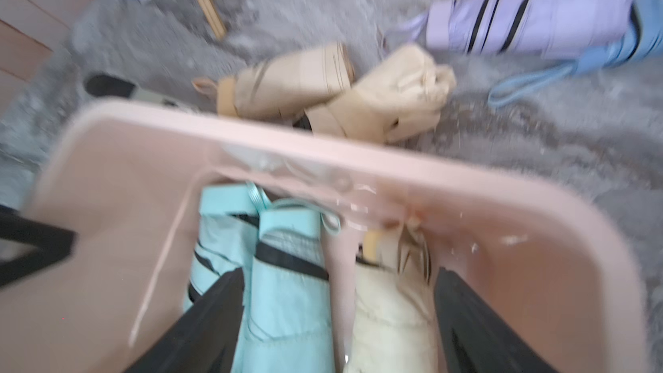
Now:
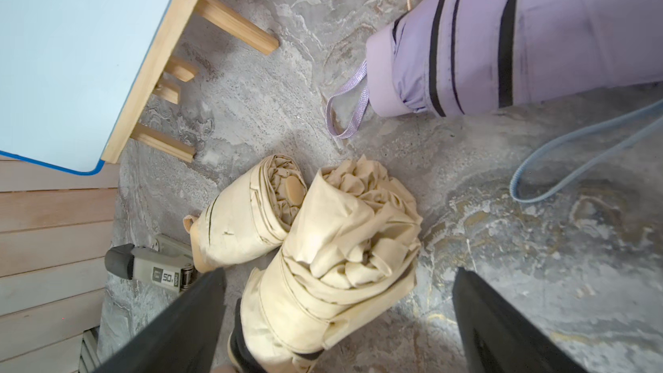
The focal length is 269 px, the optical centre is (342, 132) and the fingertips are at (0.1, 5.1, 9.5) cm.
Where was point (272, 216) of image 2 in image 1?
[345, 74]
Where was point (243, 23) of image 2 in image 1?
out of view
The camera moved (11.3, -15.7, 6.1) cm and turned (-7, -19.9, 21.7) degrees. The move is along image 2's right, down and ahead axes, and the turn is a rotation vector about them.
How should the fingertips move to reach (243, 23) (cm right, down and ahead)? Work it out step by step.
Match in image 1: out of view, so can't triangulate
Depth by eye ≈ 24.1 cm
Right of the camera ≈ -8.8 cm
Down from the camera ≈ -9.1 cm
From the fingertips = (right, down, depth) - fingertips = (-8.8, -9.1, 24.1) - (0.1, 5.1, 9.5) = (-8.9, -14.2, 14.6) cm
Between the fingers? no
